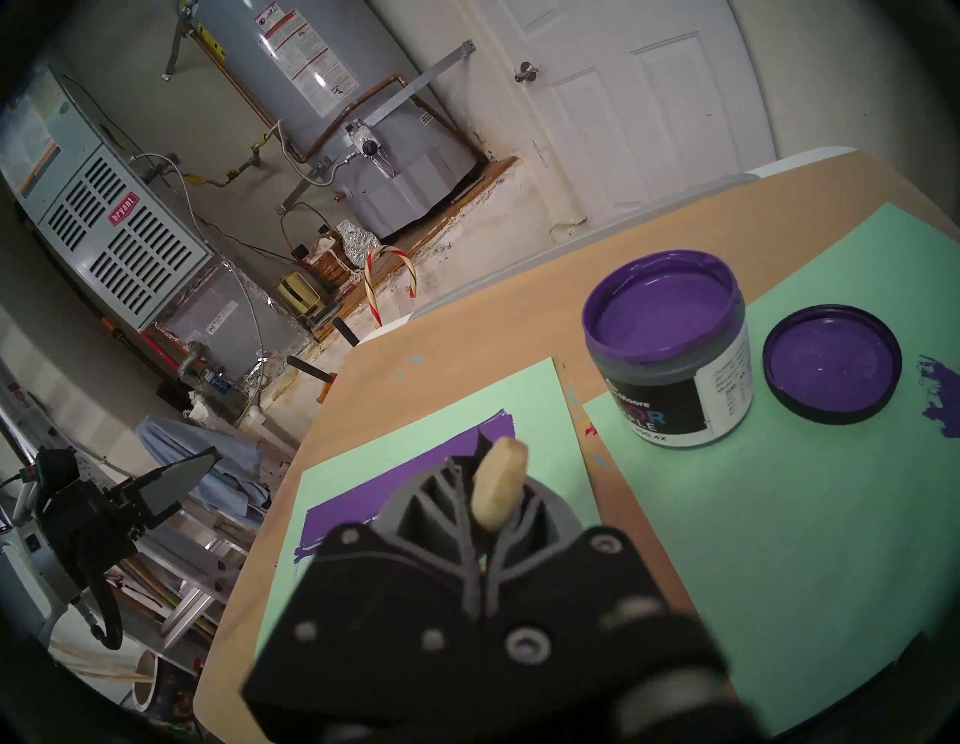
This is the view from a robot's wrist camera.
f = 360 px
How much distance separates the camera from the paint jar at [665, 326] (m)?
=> 0.162m.
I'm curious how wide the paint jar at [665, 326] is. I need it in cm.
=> 6.4cm.
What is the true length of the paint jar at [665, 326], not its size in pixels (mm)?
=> 98mm.
